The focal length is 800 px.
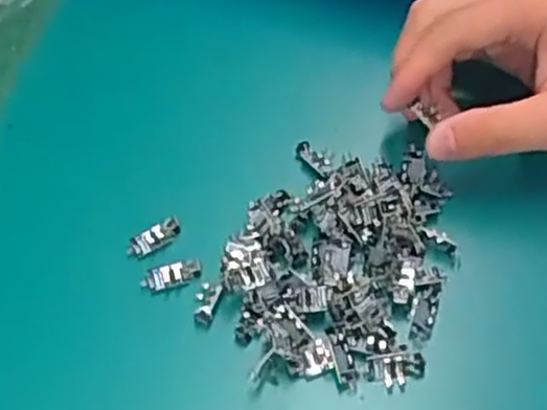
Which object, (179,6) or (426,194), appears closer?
(426,194)

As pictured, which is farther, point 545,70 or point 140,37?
point 140,37

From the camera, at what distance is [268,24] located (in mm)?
476

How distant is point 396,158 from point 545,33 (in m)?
0.097

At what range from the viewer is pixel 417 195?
1.224 ft

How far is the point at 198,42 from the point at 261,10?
0.042 metres

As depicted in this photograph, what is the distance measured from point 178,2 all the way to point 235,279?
0.678ft

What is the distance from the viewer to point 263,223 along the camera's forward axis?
1.182 ft

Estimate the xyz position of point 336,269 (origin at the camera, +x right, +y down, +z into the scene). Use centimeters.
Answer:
(2.8, 2.8, 35.1)

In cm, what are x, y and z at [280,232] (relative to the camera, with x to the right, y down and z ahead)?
(0.3, 1.3, 36.0)

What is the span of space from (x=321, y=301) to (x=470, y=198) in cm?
9.3

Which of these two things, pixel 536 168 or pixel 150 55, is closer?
pixel 536 168

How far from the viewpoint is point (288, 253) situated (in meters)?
0.358

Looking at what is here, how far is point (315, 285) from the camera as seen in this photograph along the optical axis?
0.345 m

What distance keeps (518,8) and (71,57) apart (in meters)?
0.251

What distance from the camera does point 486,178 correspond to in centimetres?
37.4

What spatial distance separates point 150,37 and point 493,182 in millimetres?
221

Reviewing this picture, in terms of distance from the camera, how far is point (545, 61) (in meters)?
0.344

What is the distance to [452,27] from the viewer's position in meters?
0.351

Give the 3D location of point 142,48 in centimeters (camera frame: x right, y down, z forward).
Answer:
(-7.8, -9.3, 47.2)

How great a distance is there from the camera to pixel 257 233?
14.10 inches
